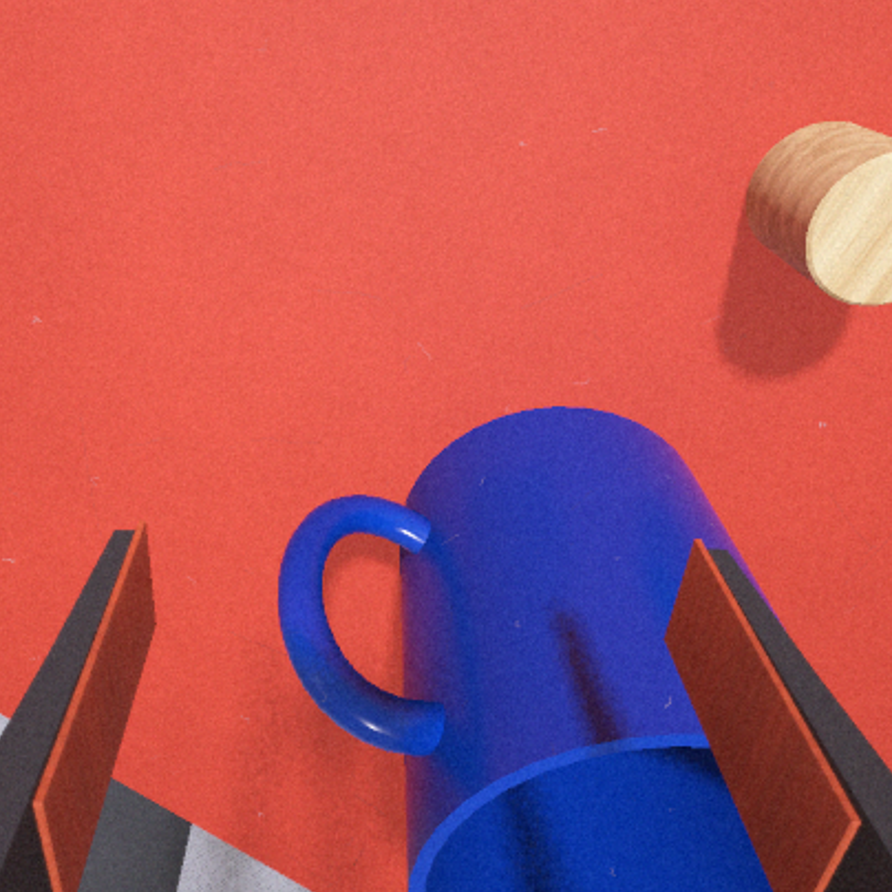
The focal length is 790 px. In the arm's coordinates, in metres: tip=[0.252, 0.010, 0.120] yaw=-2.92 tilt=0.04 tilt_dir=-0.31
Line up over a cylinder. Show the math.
Cylinder: pixel (862, 210)
Spot straight below the gripper: (400, 249)
Gap right in the picture: about 0.094 m
Gap up in the picture: about 0.025 m
Picture right, in the arm's axes = (cos(yaw), sin(yaw)) = (cos(-2.92), sin(-2.92)) = (-0.976, -0.220)
Picture up, in the arm's axes = (-sin(yaw), cos(yaw)) = (0.220, -0.976)
Move = gap right * picture right + gap up * picture up = 0.094 * (-0.976, -0.220) + 0.025 * (0.220, -0.976) = (-0.086, -0.045) m
New position = tip + move = (0.252, 0.010) + (-0.086, -0.045) = (0.166, -0.035) m
Distance to move = sqrt((-0.086)^2 + (-0.045)^2) = 0.097 m
Lined up to begin with (within 0.02 m)? 0.097 >= 0.02, so no
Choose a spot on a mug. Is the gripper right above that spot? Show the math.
Mug: pixel (542, 685)
Spot straight below the gripper: (400, 249)
Gap right in the picture: about 0.028 m
Gap up in the picture: about -0.051 m
Picture right, in the arm's axes = (cos(yaw), sin(yaw)) = (cos(-2.92), sin(-2.92)) = (-0.976, -0.220)
Picture up, in the arm's axes = (-sin(yaw), cos(yaw)) = (0.220, -0.976)
Move = gap right * picture right + gap up * picture up = 0.028 * (-0.976, -0.220) + (-0.051) * (0.220, -0.976) = (-0.039, 0.044) m
New position = tip + move = (0.252, 0.010) + (-0.039, 0.044) = (0.213, 0.054) m
Distance to move = sqrt((-0.039)^2 + 0.044^2) = 0.059 m
Lined up (within 0.02 m)? 0.059 >= 0.02, so no
